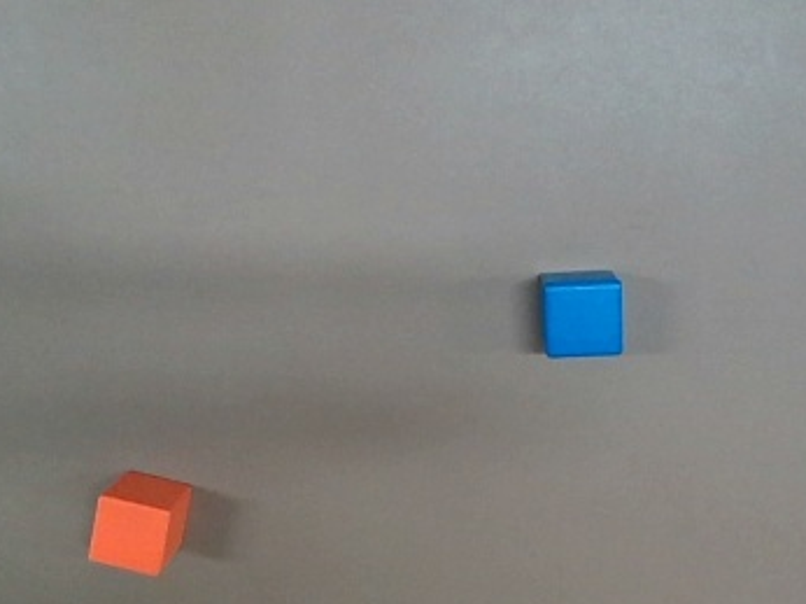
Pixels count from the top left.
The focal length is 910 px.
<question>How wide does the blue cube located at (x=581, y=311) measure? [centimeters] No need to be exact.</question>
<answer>6</answer>
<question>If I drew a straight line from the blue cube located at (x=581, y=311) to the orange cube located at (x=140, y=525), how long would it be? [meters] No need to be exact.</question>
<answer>0.33</answer>
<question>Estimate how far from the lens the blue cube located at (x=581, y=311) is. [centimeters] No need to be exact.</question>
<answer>58</answer>
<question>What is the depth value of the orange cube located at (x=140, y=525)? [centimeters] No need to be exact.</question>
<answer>61</answer>
